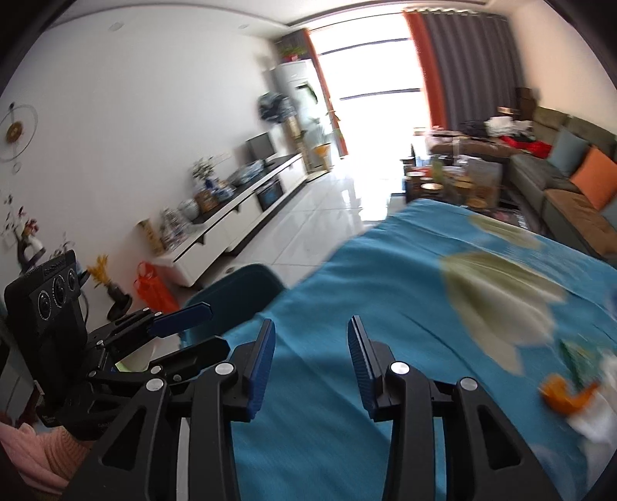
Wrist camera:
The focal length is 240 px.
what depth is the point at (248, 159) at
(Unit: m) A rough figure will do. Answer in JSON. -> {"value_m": 2.44}
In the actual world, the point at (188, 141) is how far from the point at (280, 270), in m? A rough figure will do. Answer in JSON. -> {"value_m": 1.48}
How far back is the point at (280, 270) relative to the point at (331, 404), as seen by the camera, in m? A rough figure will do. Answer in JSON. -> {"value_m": 1.46}
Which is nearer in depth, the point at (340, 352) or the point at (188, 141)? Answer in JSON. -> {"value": "point at (340, 352)"}
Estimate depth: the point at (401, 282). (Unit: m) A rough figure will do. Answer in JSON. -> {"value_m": 0.24}
